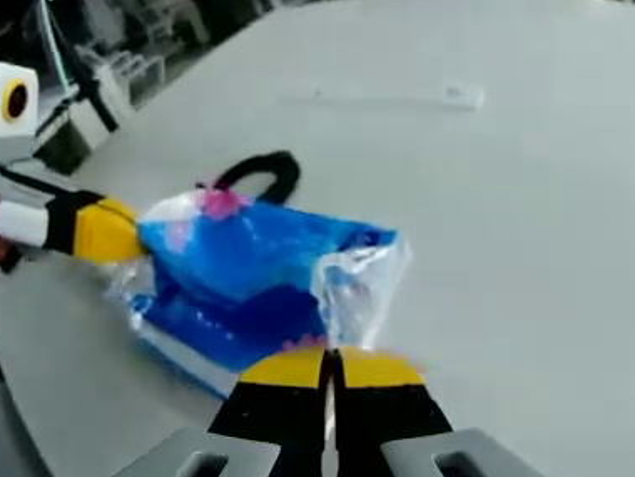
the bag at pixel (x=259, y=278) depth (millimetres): 156
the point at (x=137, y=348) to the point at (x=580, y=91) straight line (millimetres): 573
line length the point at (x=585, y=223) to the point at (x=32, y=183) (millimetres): 408
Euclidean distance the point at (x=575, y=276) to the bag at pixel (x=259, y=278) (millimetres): 221
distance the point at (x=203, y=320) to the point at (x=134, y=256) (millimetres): 54
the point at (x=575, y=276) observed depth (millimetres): 209
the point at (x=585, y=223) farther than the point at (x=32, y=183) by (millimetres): 58
